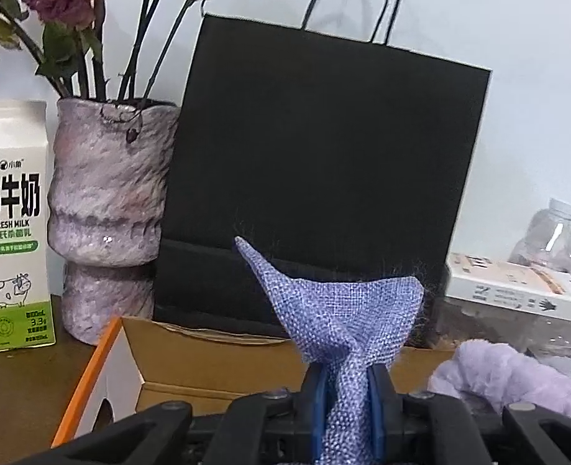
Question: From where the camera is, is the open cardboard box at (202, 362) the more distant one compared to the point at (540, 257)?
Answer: no

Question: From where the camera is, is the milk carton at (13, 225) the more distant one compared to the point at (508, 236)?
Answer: no

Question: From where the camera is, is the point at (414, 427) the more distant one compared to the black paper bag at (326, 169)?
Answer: no

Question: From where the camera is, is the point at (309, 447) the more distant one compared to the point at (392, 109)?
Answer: no

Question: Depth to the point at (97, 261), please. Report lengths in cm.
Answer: 39.9

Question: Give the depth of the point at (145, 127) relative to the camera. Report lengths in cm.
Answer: 38.5

